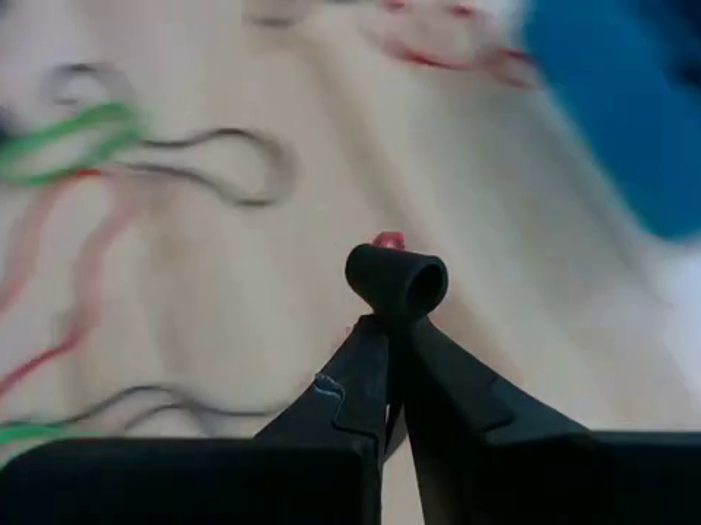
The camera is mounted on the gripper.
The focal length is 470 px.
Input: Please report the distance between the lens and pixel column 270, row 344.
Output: 217 mm.
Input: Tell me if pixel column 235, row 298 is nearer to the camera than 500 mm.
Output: Yep.
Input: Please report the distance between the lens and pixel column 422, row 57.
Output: 277 mm.
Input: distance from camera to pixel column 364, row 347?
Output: 87 mm.
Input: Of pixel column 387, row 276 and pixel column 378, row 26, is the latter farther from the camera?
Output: Yep.
